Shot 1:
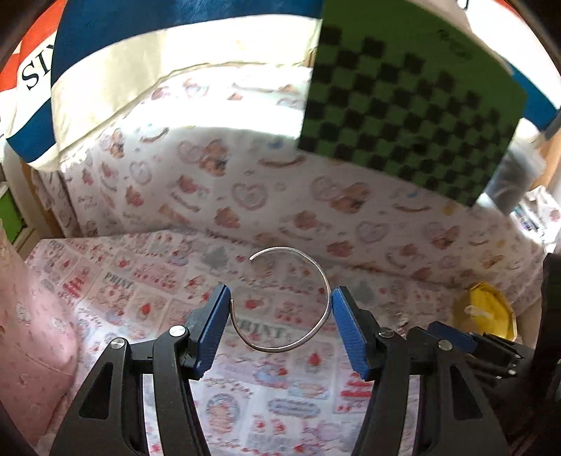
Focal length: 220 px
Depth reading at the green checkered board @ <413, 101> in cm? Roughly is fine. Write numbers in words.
ten centimetres
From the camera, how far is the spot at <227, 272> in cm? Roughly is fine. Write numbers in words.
twenty-three centimetres
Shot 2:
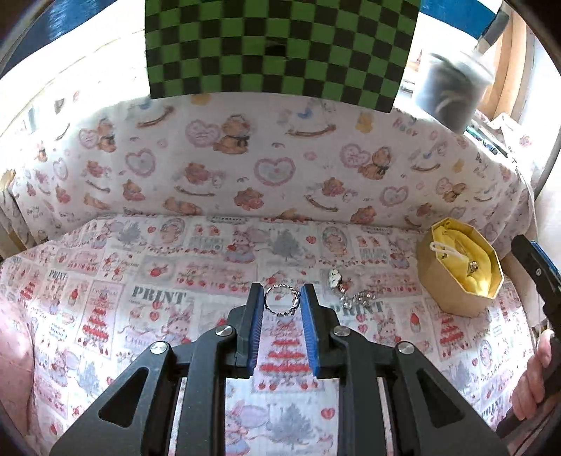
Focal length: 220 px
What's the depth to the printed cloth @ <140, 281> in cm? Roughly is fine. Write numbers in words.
seventeen centimetres
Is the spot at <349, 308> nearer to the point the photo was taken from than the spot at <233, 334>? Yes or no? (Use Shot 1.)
yes
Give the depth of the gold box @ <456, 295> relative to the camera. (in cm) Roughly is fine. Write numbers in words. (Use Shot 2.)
sixteen centimetres
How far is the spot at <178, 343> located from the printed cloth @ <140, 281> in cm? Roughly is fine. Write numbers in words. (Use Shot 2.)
seven centimetres
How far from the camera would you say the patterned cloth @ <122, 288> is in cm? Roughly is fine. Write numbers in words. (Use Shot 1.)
nineteen centimetres
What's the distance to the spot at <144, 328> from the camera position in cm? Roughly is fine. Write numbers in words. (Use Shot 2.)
fourteen centimetres
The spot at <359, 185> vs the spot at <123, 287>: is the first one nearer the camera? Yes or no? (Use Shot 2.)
no
